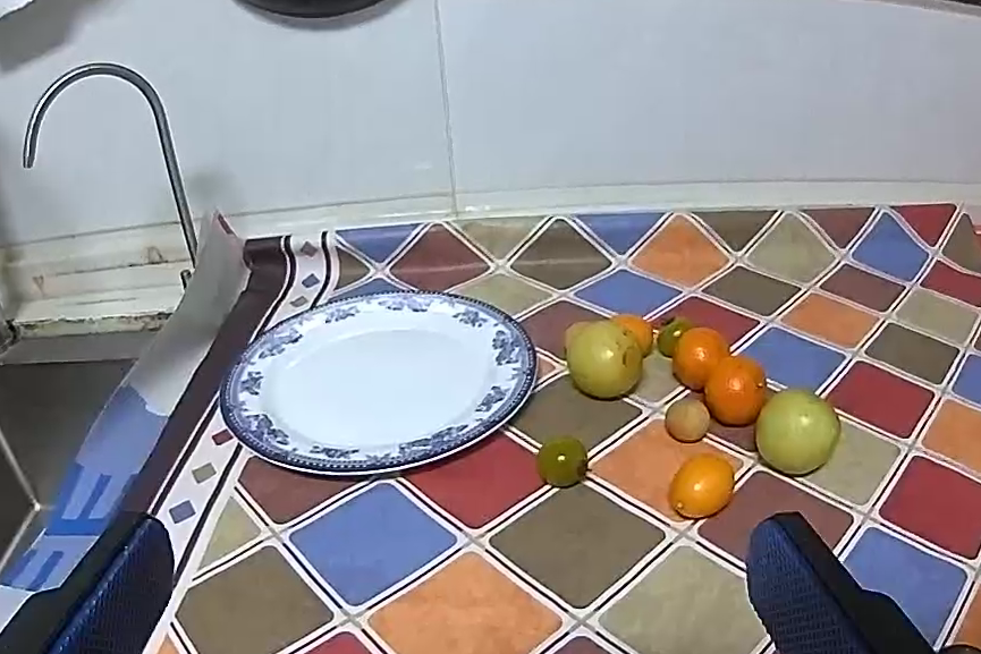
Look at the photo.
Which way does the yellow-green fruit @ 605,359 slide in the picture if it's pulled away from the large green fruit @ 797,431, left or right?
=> left
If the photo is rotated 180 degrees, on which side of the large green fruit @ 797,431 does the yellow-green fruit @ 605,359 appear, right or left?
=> right
